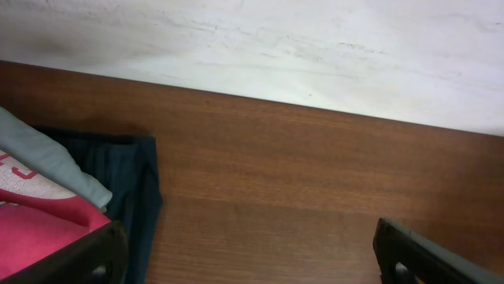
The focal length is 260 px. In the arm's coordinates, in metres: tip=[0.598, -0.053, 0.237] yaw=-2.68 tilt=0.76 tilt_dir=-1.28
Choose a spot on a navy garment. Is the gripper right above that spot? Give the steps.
Navy garment: at (130, 185)
Spot straight below the gripper: (221, 223)
Offset right in the image ~ -0.107 m
Offset up in the image ~ 0.041 m
Image right, in the arm's axes = (cos(yaw), sin(yaw)) = (cos(-2.68), sin(-2.68)) = (-0.895, -0.445)
Image up, in the arm's axes = (-sin(yaw), cos(yaw)) = (0.445, -0.895)
Move = offset right * image right + offset up * image up = -0.107 * (-0.895, -0.445) + 0.041 * (0.445, -0.895) = (0.114, 0.011) m
Target = tip + move = (0.598, -0.053) + (0.114, 0.011) = (0.712, -0.042) m
Length of the move = sqrt(0.114**2 + 0.011**2) = 0.115 m
Lined up (within 0.02 m)? 0.115 >= 0.02, so no
